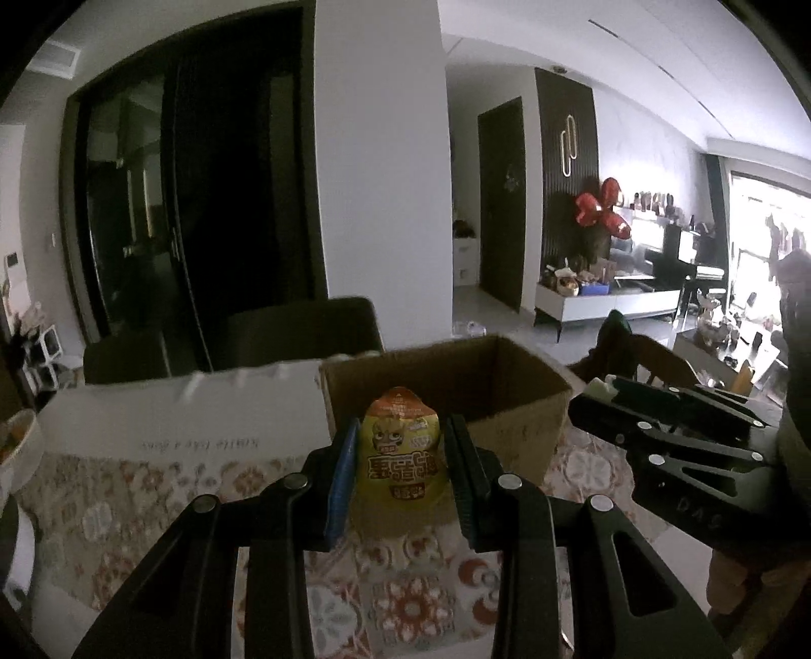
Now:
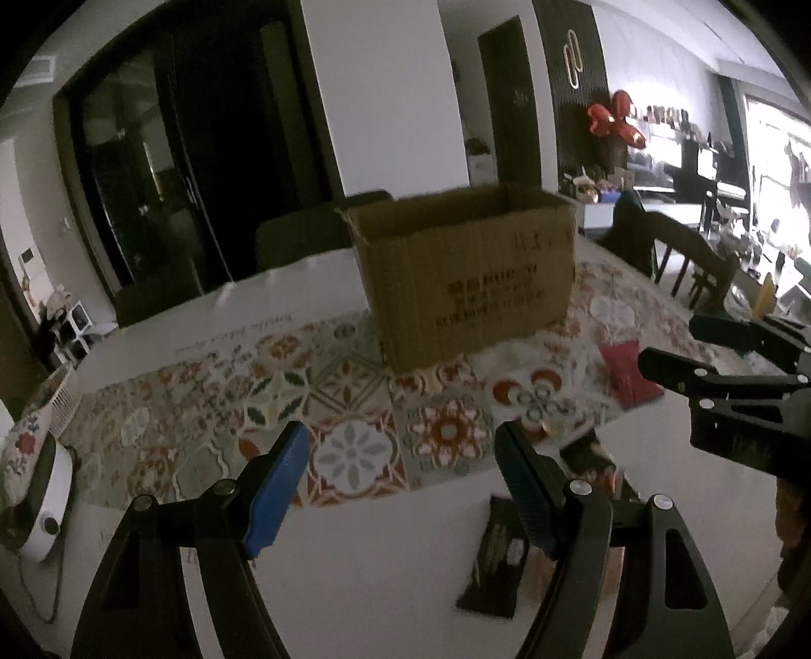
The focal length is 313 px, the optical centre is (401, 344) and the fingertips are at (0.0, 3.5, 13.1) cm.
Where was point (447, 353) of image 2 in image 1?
[416, 523]
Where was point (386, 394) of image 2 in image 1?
[352, 563]
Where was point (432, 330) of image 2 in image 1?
[402, 503]
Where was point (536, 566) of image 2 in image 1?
out of view
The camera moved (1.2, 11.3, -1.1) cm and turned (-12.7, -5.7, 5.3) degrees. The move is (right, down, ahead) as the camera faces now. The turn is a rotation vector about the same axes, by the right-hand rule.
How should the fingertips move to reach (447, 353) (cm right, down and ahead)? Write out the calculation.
Match in image 1: (416, 523)
Lens distortion: too large to triangulate
Estimated depth ~ 33.1 cm
Right of the camera = (x - centre x) * depth / focal length = (447 - 401) * 33.1 / 313 = 4.9 cm
Down from the camera = (y - centre y) * depth / focal length = (353 - 344) * 33.1 / 313 = 1.0 cm
Offset = (right, down, depth) - fingertips = (4.9, 1.0, 33.1) - (0.0, 3.5, 13.1) = (4.9, -2.5, 20.0) cm
If I closed now, would that point be between the fingertips? no
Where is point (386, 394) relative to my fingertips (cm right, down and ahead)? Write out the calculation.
Match in image 1: (352, 563)
Lens distortion: too large to triangulate
Estimated depth ~ 31.7 cm
Right of the camera = (x - centre x) * depth / focal length = (386 - 401) * 31.7 / 313 = -1.5 cm
Down from the camera = (y - centre y) * depth / focal length = (394 - 344) * 31.7 / 313 = 5.1 cm
Offset = (right, down, depth) - fingertips = (-1.5, 5.1, 31.7) - (0.0, 3.5, 13.1) = (-1.5, 1.6, 18.6) cm
If I closed now, would that point be between the fingertips? no
